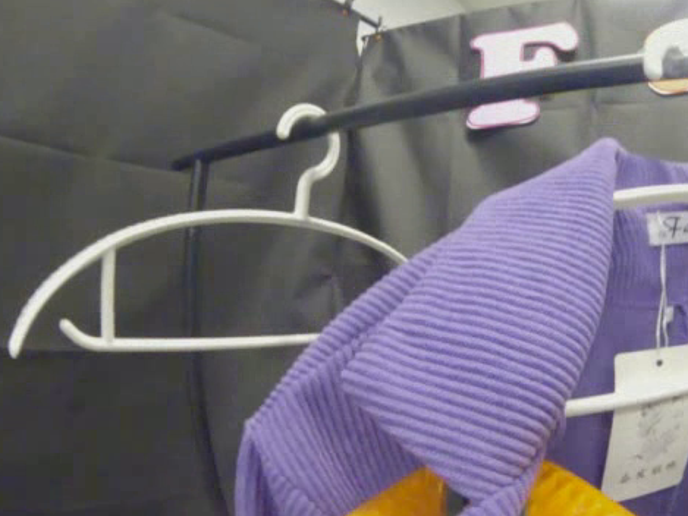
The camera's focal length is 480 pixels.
pixel [684, 145] camera distance (m) ... 0.696
pixel [474, 397] camera range (m) ... 0.115
pixel [615, 40] rearward offset from pixel [277, 509] (m) ... 0.676
lens-to-pixel [631, 488] distance (m) ... 0.176
camera range to pixel [517, 90] (m) ... 0.238
pixel [631, 488] ↔ pixel [684, 145] distance (m) ... 0.819
distance from pixel [474, 397] to pixel [517, 90] (m) ... 0.206
